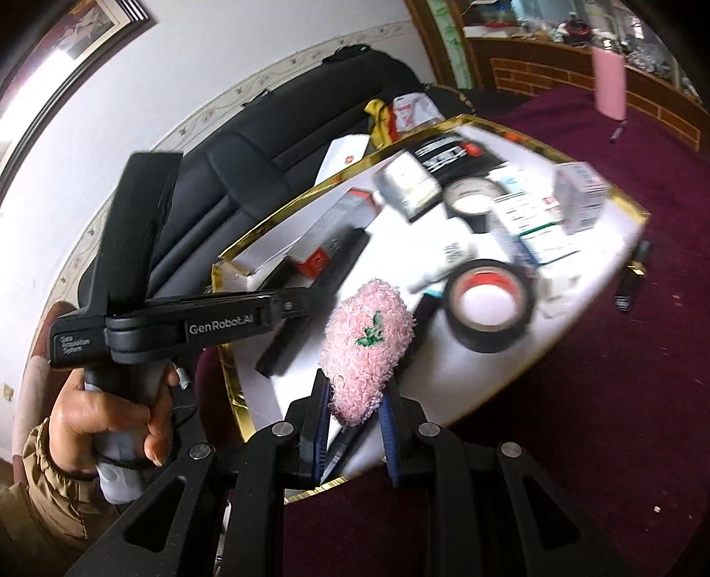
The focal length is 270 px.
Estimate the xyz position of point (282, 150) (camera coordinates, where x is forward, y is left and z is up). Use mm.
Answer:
(868, 253, 574)

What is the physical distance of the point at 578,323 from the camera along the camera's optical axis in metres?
0.131

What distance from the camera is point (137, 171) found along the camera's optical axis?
3.27 inches

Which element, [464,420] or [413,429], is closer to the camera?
[413,429]

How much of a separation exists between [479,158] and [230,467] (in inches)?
11.08

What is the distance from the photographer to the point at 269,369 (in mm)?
192

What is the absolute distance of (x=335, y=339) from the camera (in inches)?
4.20

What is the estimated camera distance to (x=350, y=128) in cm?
92.1

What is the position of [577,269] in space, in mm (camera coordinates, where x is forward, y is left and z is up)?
(114, -128, 21)

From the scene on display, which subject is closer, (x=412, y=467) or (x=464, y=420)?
(x=412, y=467)

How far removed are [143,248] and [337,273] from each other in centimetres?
14.6

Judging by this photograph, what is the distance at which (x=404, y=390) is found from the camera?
6.18 inches

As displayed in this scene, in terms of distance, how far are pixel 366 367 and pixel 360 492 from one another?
0.301 feet

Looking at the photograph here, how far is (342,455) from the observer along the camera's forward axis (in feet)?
0.464

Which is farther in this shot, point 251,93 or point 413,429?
point 251,93

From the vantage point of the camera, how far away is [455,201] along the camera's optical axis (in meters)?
0.199

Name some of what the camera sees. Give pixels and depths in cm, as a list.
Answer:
- pink plush pen [366, 350]: 9.9 cm

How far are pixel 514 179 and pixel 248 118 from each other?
1003 mm
